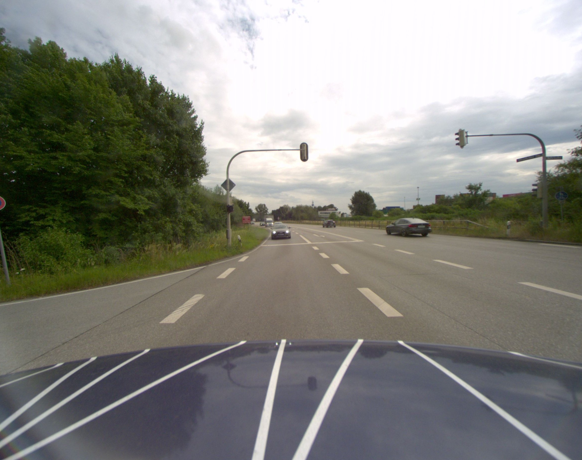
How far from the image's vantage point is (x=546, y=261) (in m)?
7.90

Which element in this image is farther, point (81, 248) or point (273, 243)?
point (273, 243)

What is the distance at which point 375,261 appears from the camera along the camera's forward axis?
895 centimetres

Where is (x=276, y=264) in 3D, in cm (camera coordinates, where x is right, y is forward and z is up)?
(-58, 910, -139)

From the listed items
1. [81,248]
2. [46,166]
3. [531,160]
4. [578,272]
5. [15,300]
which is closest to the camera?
[15,300]

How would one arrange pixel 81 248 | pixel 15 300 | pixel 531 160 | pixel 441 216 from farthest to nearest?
1. pixel 441 216
2. pixel 531 160
3. pixel 81 248
4. pixel 15 300

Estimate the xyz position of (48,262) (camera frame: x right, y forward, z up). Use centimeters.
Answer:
(-750, 681, -99)

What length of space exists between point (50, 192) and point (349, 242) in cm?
1595

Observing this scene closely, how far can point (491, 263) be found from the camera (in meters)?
7.92

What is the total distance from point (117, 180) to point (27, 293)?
686 centimetres

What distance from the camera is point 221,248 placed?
39.8 ft

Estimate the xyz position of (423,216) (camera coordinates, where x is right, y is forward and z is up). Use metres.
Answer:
(19.04, 33.23, 1.94)

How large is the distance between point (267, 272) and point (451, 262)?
6461mm

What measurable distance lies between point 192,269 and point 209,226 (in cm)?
2045

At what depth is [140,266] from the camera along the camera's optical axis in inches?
313

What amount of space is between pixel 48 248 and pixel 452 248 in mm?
16509

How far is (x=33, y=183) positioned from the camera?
8.49 metres

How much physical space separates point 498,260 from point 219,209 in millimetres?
29264

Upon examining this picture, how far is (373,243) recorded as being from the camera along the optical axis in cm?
1501

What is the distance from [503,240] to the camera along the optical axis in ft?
44.9

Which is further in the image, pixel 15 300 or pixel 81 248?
pixel 81 248

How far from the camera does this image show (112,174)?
10.6m
